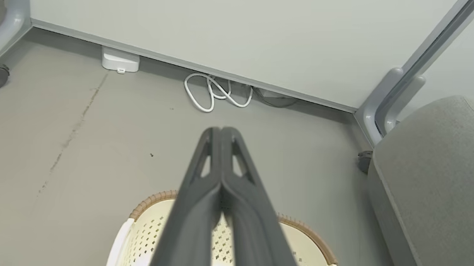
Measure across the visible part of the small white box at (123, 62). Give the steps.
Actual size: about 9.4 cm
Edges: (102, 56), (138, 67)
Size in pixels = sqrt((138 - 102)^2 + (67 - 56)^2) = 38 px
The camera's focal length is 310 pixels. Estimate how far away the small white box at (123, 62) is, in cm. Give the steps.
Depth = focal length * actual size / size in pixels = 310 * 9.4 / 38 = 76.7 cm
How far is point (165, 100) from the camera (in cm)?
78.4
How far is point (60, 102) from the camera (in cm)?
66.7
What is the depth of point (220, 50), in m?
0.785
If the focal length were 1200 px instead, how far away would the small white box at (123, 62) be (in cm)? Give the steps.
Depth = focal length * actual size / size in pixels = 1200 * 9.4 / 38 = 296.8 cm
